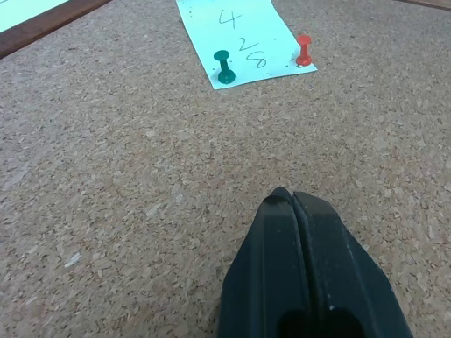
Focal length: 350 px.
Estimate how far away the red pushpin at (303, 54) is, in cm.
16.4
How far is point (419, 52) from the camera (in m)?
0.17
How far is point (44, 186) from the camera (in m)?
0.11
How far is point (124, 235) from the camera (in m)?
0.10
